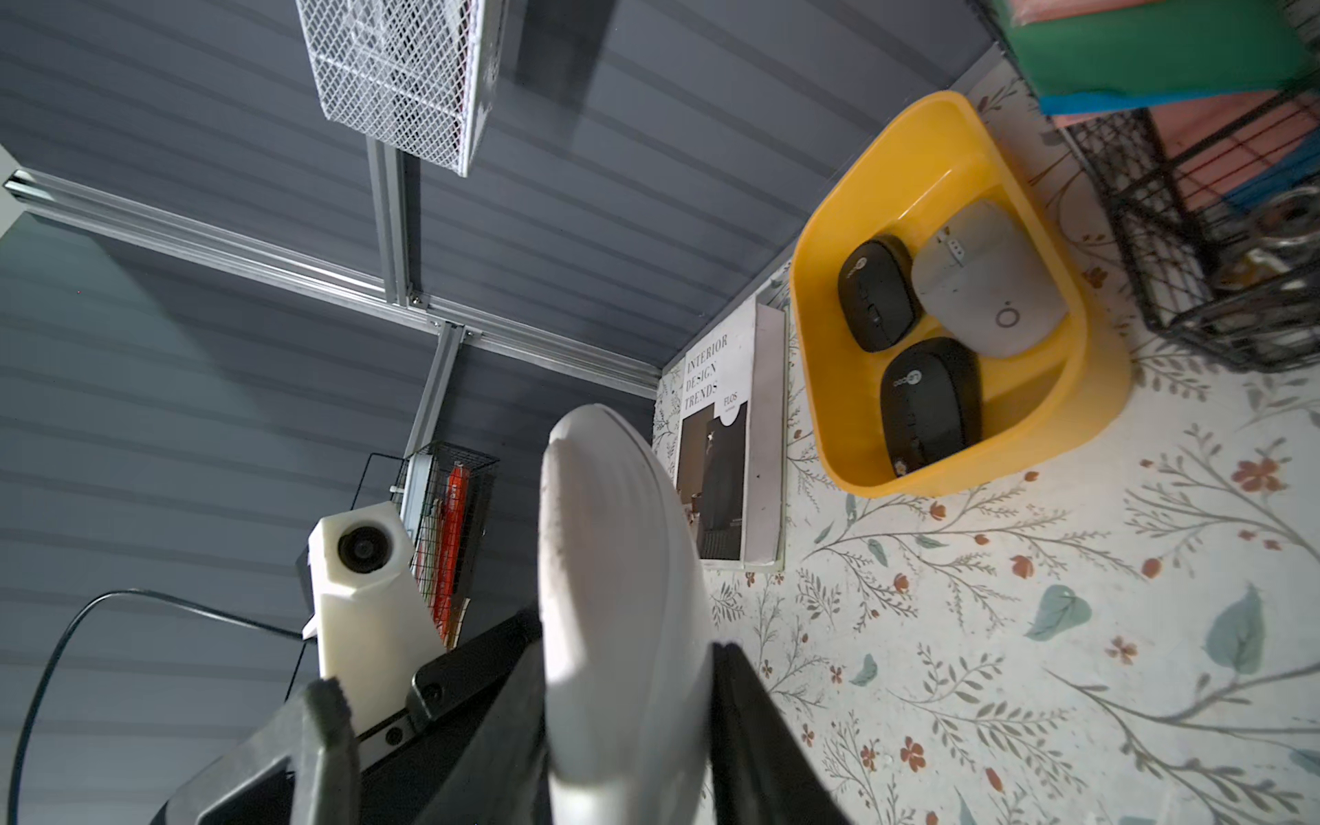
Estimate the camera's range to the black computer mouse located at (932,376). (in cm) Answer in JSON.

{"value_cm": 30.1}

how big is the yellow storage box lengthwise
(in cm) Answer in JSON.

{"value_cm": 23.6}

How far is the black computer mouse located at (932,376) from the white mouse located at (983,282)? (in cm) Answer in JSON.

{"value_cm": 5.9}

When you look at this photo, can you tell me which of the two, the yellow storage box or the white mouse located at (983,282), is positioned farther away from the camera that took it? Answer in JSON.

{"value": "white mouse"}

